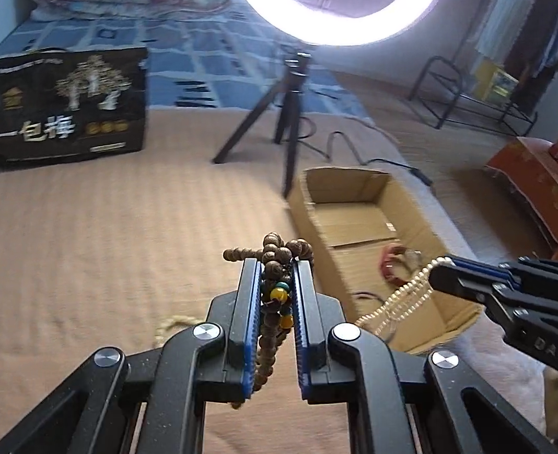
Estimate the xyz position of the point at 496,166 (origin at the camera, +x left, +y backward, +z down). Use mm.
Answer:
(-1188, -1445, -294)

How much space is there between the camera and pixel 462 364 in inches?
2.62

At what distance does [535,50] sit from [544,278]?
228.1 centimetres

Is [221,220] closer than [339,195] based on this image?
Yes

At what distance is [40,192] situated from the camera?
1.073 ft

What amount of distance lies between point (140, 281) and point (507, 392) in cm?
51.0

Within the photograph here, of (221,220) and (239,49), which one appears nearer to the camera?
(221,220)

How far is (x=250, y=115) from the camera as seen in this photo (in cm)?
42.4

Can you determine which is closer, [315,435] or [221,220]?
[315,435]

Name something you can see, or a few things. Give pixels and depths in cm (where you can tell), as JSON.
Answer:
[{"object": "black tripod", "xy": [288, 114]}, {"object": "black printed bag", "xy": [68, 108], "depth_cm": 32.3}, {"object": "brown wooden bead necklace", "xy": [276, 277]}, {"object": "tan bedspread", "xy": [37, 250], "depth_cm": 28.3}, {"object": "cardboard box", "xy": [356, 192], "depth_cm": 47.5}]

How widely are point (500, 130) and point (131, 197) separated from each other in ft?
9.755

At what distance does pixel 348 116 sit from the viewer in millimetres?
719

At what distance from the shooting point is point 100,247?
12.50 inches

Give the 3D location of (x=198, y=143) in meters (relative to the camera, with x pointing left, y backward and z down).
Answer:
(0.125, -0.479, -0.128)

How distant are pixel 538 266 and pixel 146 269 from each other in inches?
14.05

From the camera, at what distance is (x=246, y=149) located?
0.506m

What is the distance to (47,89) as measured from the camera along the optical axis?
292 millimetres

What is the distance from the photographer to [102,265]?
306 mm
